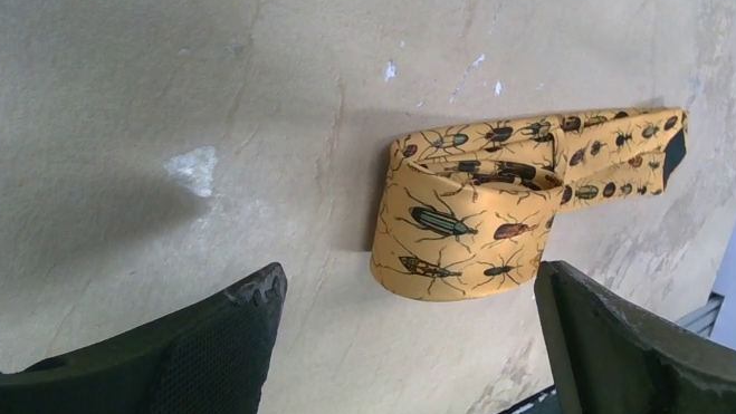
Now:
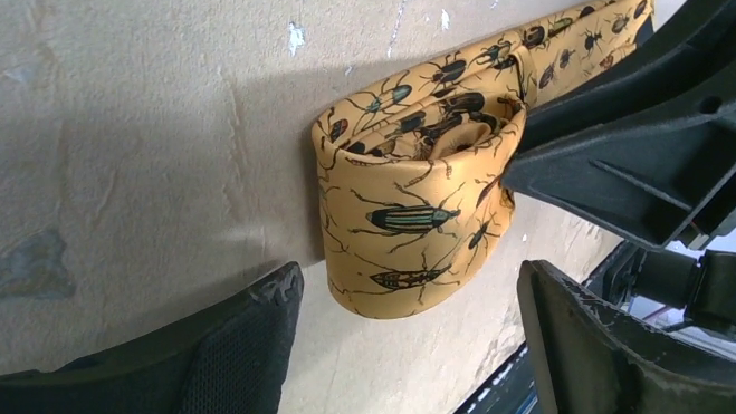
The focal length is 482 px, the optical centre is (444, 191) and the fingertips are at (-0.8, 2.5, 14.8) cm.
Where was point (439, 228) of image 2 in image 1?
[457, 237]
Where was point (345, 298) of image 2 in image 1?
[377, 271]
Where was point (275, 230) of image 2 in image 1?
[340, 204]
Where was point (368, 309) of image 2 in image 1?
[390, 283]
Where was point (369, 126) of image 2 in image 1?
[432, 157]
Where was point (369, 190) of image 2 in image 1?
[416, 190]
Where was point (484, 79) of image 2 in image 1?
[525, 147]
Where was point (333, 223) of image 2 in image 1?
[386, 210]
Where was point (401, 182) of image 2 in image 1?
[439, 191]
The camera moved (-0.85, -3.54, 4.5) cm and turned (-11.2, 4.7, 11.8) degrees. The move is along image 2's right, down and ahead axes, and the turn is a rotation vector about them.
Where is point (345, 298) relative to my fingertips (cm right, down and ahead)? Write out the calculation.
In image 1: (377, 271)
Lens distortion: small
Corrected for the turn = (377, 271) rotated by (11.2, -4.7, -11.8) degrees = (346, 193)
Parallax in y = 193 − 298 = -105 px
Pixels from centre = 193 − 191 = 2 px
Depth = (focal length × move down − pixels from centre × move ahead) ÷ parallax = (482 × (-3.54) − 2 × 4.5) ÷ (-105) = (-1706.28 − 9) ÷ (-105) = -1715.28 ÷ (-105) = 16.3 cm
Right of the camera = (x − centre x) × depth ÷ focal length = (345 − 444) × 16.3 ÷ 482 = -3.3 cm
Down from the camera = (y − centre y) × depth ÷ focal length = (298 − 191) × 16.3 ÷ 482 = 3.6 cm
Offset = (right, down, depth) − fingertips = (-3.3, 3.6, 16.3) − (-0.8, 2.5, 14.8) = (-2.5, 1.1, 1.5) cm
Would the fingertips close on that exact spot? no
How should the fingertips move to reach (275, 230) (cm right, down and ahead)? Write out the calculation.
In image 1: (340, 204)
Lens distortion: small
Corrected for the turn = (340, 204) rotated by (11.2, -4.7, -11.8) degrees = (292, 135)
Parallax in y = 135 − 230 = -95 px
Pixels from centre = 135 − 191 = -56 px
Depth = (focal length × move down − pixels from centre × move ahead) ÷ parallax = (482 × (-3.54) − (-56) × 4.5) ÷ (-95) = (-1706.28 − (-252)) ÷ (-95) = -1454.28 ÷ (-95) = 15.3 cm
Right of the camera = (x − centre x) × depth ÷ focal length = (275 − 444) × 15.3 ÷ 482 = -5.4 cm
Down from the camera = (y − centre y) × depth ÷ focal length = (230 − 191) × 15.3 ÷ 482 = 1.2 cm
Offset = (right, down, depth) − fingertips = (-5.4, 1.2, 15.3) − (-0.8, 2.5, 14.8) = (-4.6, -1.3, 0.5) cm
Would the fingertips close on that exact spot? maybe
